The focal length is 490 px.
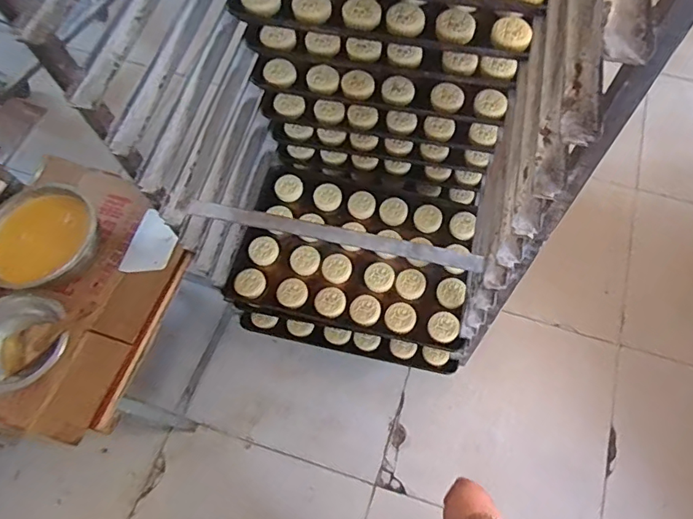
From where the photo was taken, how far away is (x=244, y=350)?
1.436 meters

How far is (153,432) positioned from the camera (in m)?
1.412

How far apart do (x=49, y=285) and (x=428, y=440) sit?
40.09 inches

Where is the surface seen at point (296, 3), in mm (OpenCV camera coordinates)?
(-92, -481, 929)

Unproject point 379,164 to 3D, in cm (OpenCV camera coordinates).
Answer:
(9.5, -26.5, 136.0)

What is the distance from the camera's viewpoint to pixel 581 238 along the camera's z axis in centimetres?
165.0

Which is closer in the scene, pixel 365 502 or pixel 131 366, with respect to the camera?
pixel 131 366

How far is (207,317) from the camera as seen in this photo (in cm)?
146.5

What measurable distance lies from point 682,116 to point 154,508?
2.183 m

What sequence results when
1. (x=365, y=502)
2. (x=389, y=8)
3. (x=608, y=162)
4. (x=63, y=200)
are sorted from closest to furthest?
1. (x=389, y=8)
2. (x=63, y=200)
3. (x=365, y=502)
4. (x=608, y=162)

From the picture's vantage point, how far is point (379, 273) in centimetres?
118.6

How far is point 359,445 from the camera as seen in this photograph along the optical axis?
54.36 inches

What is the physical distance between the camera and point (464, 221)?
123.3 centimetres

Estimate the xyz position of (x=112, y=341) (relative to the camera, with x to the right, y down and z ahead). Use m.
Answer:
(-0.457, 0.161, 1.002)

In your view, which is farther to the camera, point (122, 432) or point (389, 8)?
point (122, 432)

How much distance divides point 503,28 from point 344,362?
0.976m

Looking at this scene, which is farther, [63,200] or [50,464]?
[50,464]

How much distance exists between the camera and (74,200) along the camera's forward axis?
3.554 ft

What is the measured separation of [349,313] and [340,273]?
0.355 feet

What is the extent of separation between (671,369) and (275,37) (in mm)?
1441

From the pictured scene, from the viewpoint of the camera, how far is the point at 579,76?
48.3 cm

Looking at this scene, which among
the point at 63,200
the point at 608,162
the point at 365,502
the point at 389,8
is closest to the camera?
the point at 389,8

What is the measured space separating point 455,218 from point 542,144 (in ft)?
2.262
